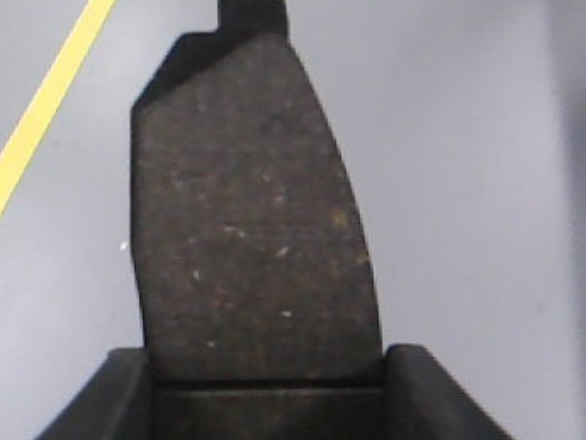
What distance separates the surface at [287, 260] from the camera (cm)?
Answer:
Roughly 12.9 centimetres.
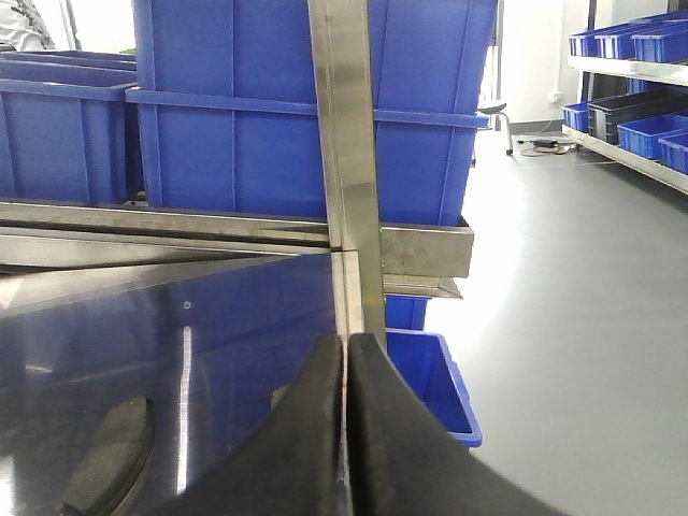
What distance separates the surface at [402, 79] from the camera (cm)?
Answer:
Roughly 69.0 centimetres.
